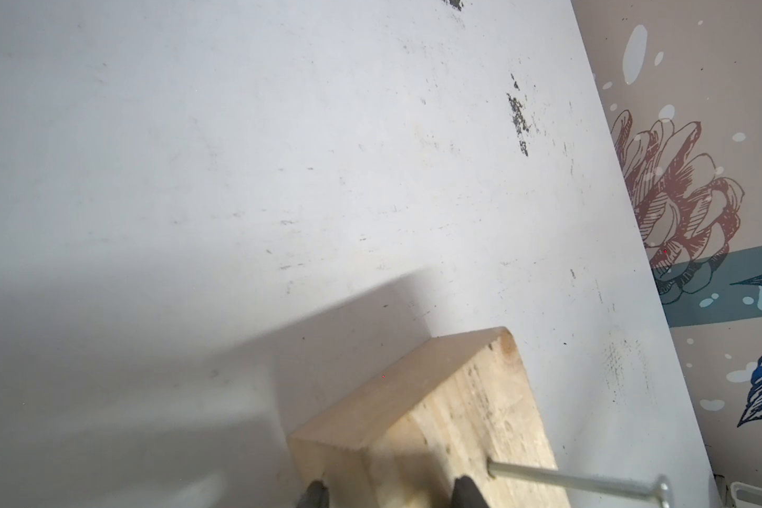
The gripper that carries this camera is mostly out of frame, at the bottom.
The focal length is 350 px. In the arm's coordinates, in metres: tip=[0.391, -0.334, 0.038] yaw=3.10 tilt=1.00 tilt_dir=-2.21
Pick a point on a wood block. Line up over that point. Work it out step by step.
Wood block: pixel (458, 422)
Spot straight below the gripper: (387, 494)
Offset right in the picture ≈ 0.017 m
Offset up in the picture ≈ 0.018 m
Picture right, in the arm's axes = (cos(yaw), sin(yaw)) = (cos(3.10), sin(3.10)) = (-0.999, 0.042)
Picture up, in the arm's axes = (-sin(yaw), cos(yaw)) = (-0.042, -0.999)
Move = offset right · picture right + offset up · picture up = 0.017 · (-0.999, 0.042) + 0.018 · (-0.042, -0.999) = (-0.018, -0.017) m
New position = tip + move = (0.391, -0.334) + (-0.018, -0.017) = (0.373, -0.351) m
Distance to move = √((-0.018)² + (-0.017)²) = 0.025 m
Lined up to begin with (within 0.02 m)? 0.025 ≥ 0.02, so no
